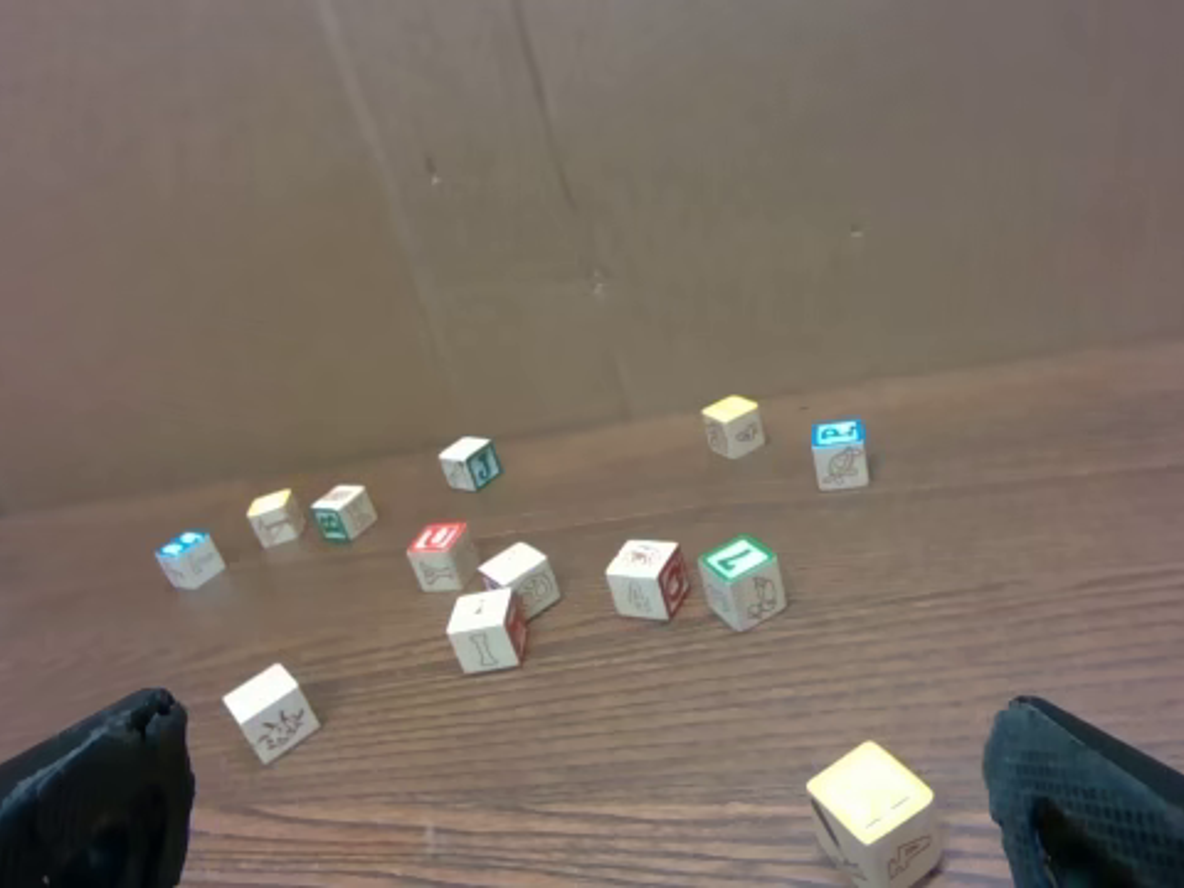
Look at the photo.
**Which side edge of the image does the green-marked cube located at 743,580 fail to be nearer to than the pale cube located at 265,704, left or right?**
left

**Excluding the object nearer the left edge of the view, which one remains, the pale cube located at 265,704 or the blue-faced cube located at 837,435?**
the blue-faced cube

